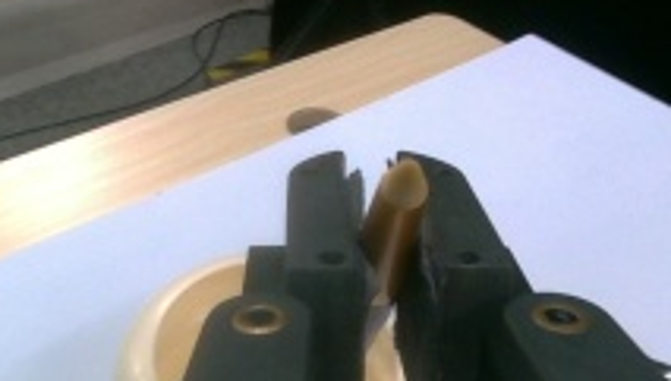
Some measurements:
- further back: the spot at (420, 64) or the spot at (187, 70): the spot at (187, 70)
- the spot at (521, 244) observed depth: 41.9 cm
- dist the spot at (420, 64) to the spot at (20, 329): 40.5 cm
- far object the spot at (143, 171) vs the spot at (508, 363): the spot at (143, 171)
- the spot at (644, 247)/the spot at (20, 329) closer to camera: the spot at (20, 329)
